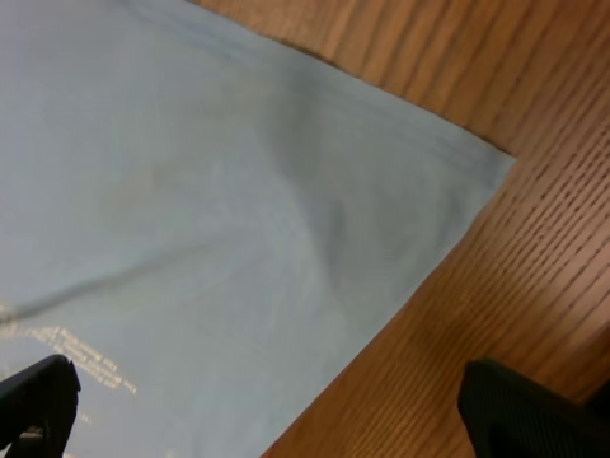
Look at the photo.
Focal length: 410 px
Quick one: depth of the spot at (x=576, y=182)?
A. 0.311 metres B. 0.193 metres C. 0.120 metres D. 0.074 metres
B
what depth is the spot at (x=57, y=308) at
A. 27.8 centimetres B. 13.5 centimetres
A
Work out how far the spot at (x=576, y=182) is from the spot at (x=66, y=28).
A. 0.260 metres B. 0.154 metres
A
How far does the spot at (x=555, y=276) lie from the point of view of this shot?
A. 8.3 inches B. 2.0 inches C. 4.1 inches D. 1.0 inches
A
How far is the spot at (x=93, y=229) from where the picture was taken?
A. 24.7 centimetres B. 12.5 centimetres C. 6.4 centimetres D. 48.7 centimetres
A
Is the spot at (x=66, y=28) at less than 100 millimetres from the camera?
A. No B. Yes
A
